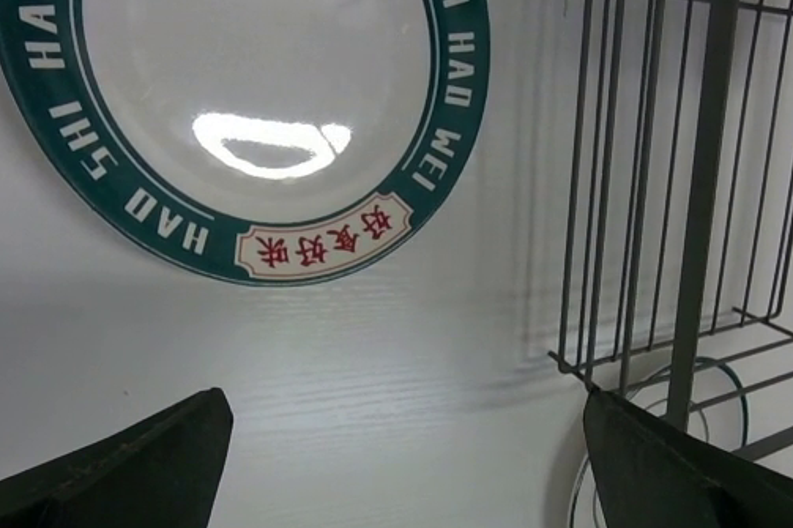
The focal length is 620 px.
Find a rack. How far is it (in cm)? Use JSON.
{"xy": [746, 166], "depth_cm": 40.3}
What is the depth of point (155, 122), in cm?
22.0
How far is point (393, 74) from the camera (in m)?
0.262
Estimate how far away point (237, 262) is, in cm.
23.8
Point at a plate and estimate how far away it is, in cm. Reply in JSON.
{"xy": [262, 111], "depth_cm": 23.9}
